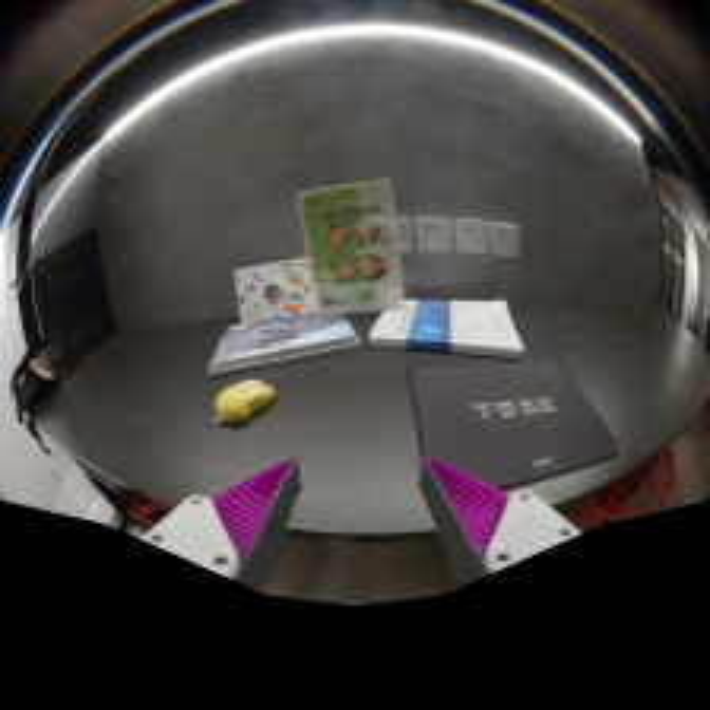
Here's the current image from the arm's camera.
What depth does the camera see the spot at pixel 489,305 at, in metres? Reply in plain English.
Along the camera's viewing axis, the spot at pixel 489,305 is 0.615 metres out.
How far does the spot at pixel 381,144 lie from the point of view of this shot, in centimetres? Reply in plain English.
Along the camera's viewing axis, the spot at pixel 381,144 is 54.3 centimetres out.
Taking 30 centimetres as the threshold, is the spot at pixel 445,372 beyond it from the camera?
Yes
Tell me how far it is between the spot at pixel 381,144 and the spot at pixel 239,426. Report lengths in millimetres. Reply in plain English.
The vector from the spot at pixel 381,144 to the spot at pixel 239,426 has a length of 693 millimetres.
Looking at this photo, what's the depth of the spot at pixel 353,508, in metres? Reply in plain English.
The z-distance from the camera to the spot at pixel 353,508 is 0.246 metres.
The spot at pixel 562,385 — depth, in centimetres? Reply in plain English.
The camera is separated from the spot at pixel 562,385 by 37.0 centimetres.
